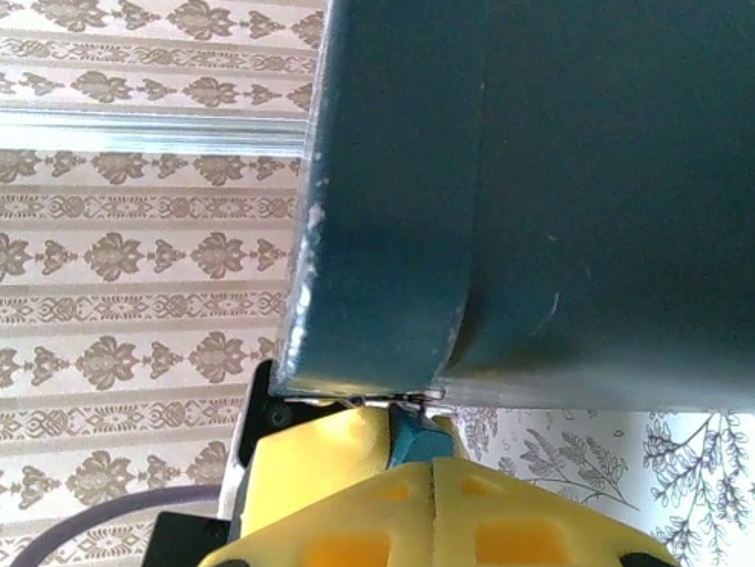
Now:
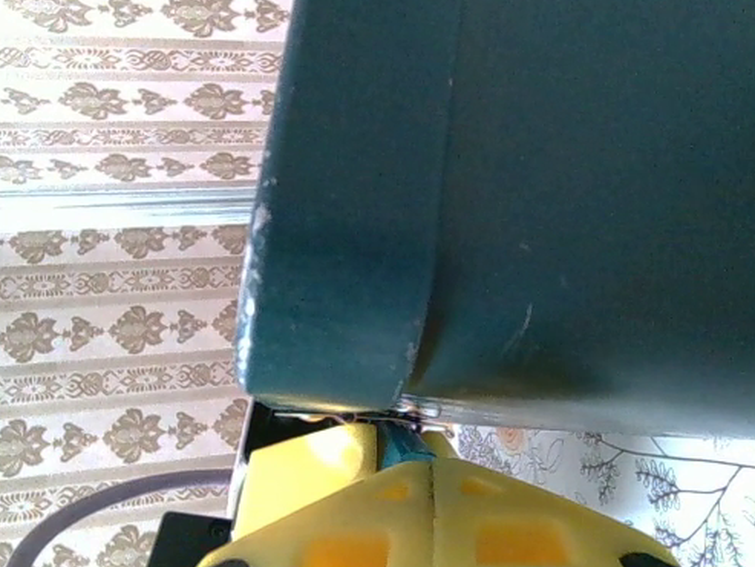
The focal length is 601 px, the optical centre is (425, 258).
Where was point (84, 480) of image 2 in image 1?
[56, 404]
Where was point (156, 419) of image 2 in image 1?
[131, 347]
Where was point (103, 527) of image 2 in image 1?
[74, 451]
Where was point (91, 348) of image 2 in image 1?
[64, 273]
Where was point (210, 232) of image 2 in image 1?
[191, 161]
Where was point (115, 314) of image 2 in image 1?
[90, 240]
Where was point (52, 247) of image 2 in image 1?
[25, 167]
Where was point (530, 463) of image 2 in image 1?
hidden
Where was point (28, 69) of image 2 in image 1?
out of view
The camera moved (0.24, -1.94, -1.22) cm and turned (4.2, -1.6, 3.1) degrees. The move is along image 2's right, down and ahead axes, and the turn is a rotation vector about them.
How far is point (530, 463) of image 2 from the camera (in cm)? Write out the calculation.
In image 1: hidden, so can't triangulate
Depth ≈ 24.3 cm
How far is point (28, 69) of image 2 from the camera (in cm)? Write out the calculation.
In image 1: out of view, so can't triangulate
Depth ≈ 62.2 cm
